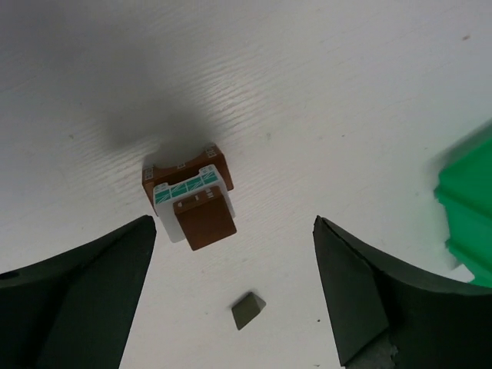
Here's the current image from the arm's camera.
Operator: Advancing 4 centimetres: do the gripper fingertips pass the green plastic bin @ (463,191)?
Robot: no
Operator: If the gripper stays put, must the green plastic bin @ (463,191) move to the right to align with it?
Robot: no
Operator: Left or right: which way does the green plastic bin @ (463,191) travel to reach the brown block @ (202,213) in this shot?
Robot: left
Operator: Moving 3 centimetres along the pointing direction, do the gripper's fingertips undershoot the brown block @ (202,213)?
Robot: no
